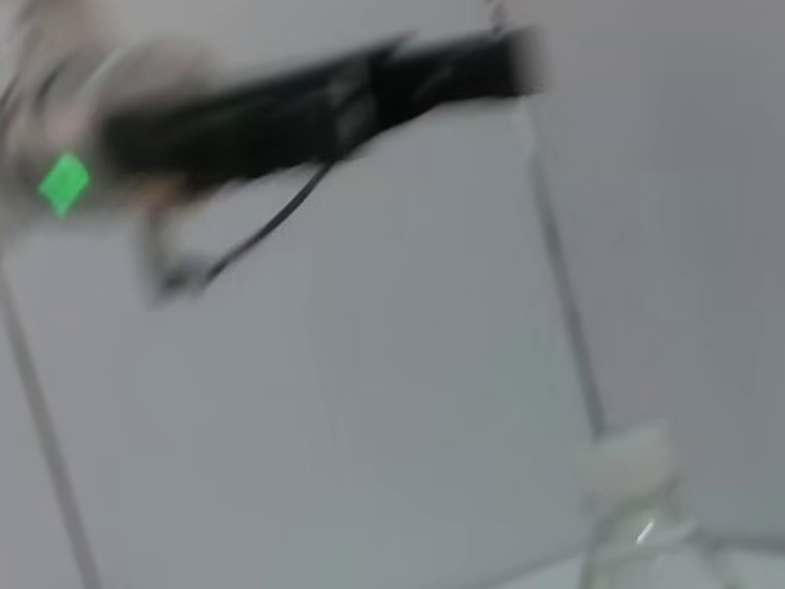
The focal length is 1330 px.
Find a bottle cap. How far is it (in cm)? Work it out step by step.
Location: (629, 467)
Edges: (589, 478), (673, 452)
Size in pixels = √((673 − 589)² + (478 − 452)²) = 88 px
Physical size ≈ 2.8 cm
Depth = focal length × physical size / size in pixels = 1330 × 2.8 / 88 = 42.3 cm
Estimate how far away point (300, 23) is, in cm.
95.1
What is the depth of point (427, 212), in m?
1.002
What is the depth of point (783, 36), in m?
0.781
